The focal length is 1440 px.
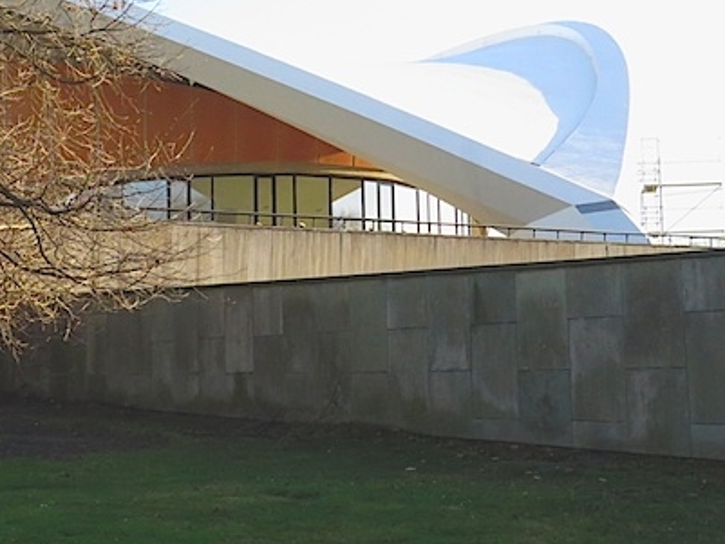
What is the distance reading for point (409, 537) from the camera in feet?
27.7

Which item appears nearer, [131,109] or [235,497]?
[235,497]

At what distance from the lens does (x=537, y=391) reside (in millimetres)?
12321

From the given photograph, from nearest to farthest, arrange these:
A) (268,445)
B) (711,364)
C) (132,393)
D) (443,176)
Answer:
(711,364)
(268,445)
(132,393)
(443,176)

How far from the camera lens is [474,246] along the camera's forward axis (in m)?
26.2

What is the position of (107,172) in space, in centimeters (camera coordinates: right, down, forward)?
(-268, -104, 1509)

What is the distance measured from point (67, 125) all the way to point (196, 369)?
3.11 meters

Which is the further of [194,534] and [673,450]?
[673,450]

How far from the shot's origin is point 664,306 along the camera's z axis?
11282 mm

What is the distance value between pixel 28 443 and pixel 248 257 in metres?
8.61

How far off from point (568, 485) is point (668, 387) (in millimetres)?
1361

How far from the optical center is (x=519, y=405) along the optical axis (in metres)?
12.5

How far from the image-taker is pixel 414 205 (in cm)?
3960

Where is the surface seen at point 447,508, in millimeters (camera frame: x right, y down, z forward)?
(551, 1534, 9520)

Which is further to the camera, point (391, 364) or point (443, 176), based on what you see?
point (443, 176)

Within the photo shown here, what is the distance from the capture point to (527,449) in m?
12.3

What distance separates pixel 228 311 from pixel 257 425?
1481mm

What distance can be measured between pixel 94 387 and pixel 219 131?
18.0 metres

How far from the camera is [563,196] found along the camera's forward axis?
32429 millimetres

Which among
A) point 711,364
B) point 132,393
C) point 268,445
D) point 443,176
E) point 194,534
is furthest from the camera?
point 443,176

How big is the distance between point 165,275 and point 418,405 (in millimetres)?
5350

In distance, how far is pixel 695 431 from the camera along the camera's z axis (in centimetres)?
1107

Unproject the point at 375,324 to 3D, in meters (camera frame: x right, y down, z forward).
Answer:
(0.12, 0.50, 13.98)
